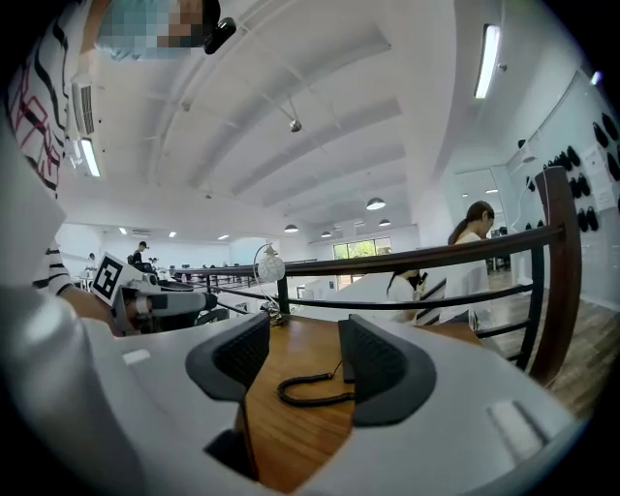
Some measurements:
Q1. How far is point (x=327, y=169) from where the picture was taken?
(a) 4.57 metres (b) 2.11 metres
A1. (a) 4.57 metres

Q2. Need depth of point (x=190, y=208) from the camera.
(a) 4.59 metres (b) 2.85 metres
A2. (a) 4.59 metres

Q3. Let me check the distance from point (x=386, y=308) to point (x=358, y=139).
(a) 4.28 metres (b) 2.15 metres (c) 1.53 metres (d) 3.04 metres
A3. (a) 4.28 metres

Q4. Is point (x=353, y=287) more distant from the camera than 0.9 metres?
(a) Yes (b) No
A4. (a) Yes

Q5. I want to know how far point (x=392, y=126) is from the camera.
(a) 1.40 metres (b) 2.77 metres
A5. (b) 2.77 metres

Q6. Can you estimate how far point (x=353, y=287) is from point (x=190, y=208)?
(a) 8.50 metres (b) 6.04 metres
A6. (b) 6.04 metres

